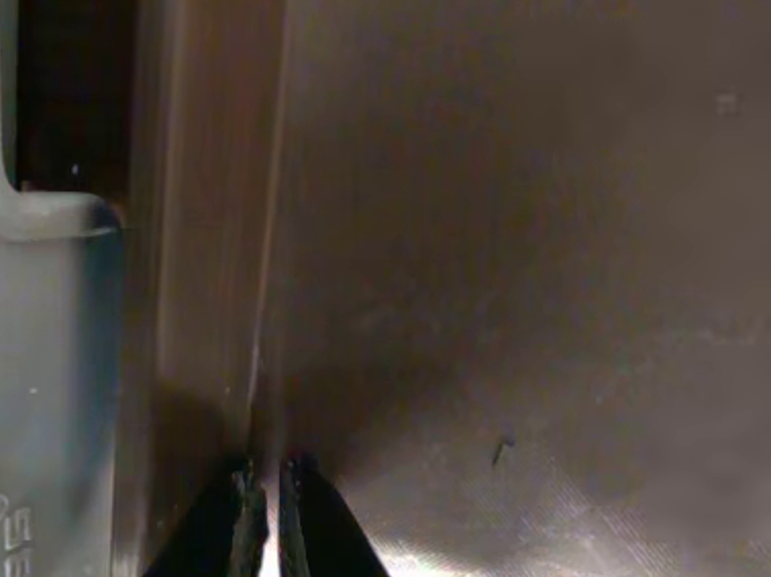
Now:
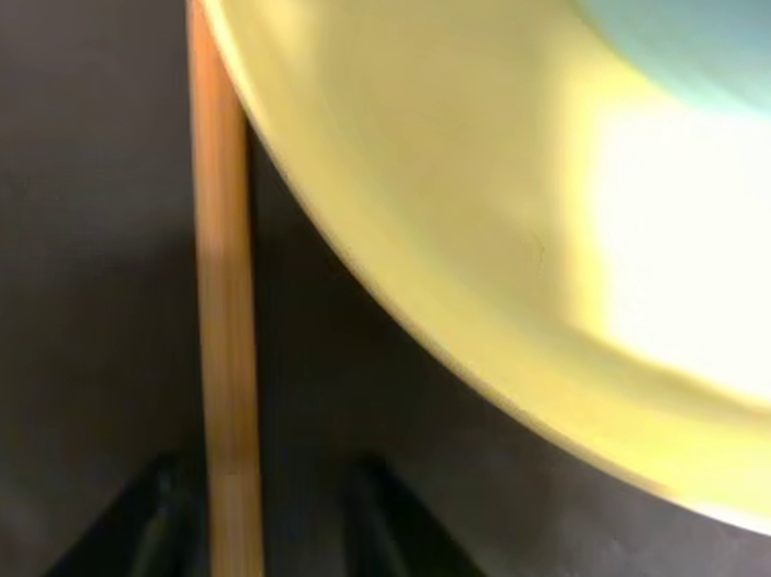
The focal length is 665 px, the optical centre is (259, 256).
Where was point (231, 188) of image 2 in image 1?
out of view
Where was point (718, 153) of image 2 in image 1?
out of view
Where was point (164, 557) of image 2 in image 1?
on the gripper
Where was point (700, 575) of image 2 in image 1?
out of view
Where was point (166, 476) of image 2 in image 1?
on the gripper
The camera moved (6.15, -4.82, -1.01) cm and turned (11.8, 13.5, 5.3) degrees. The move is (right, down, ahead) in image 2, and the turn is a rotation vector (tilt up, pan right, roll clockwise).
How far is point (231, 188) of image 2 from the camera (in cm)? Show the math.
In image 1: out of view, so can't triangulate
Depth ≈ 9.2 cm
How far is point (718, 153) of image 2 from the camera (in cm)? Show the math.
In image 1: out of view, so can't triangulate
Depth ≈ 9.2 cm
